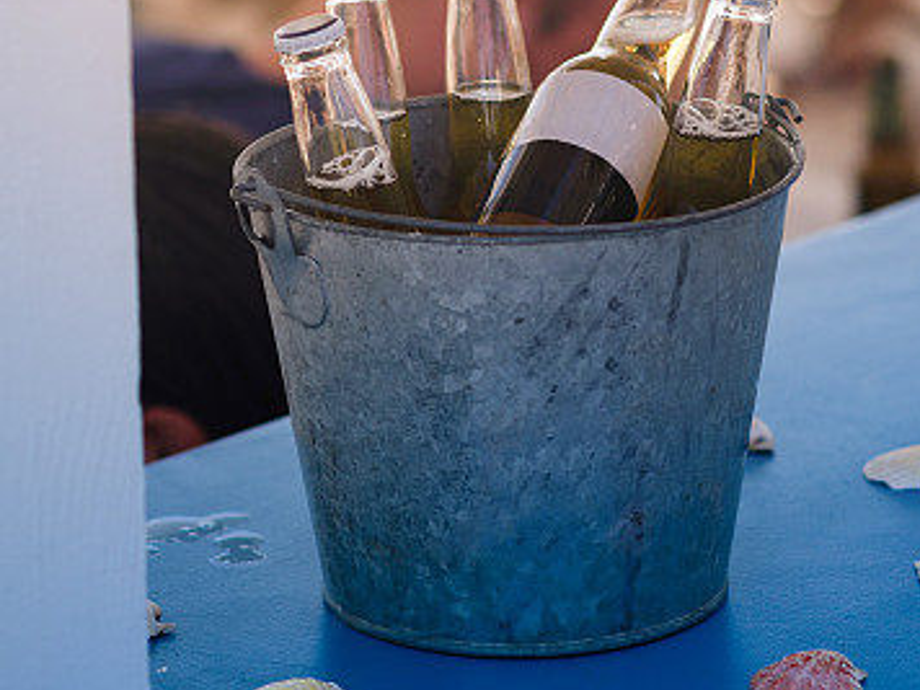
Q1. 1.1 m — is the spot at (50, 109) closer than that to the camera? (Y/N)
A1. N

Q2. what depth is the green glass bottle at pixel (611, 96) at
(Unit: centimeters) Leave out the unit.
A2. 180.7

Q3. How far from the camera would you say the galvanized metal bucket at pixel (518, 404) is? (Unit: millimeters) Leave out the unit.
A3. 1729

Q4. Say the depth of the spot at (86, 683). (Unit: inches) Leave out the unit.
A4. 64.8

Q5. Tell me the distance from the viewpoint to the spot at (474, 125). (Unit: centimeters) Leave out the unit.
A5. 190.1

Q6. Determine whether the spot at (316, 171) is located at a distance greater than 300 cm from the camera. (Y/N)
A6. N

